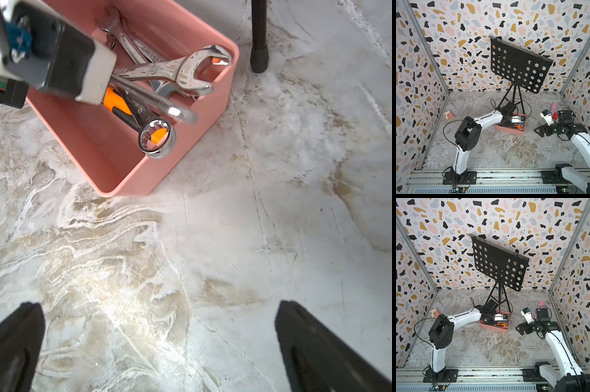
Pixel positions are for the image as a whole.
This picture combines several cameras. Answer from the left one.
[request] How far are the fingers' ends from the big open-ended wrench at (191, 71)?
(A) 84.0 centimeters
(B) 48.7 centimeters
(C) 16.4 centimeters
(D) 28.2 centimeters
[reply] (C) 16.4 centimeters
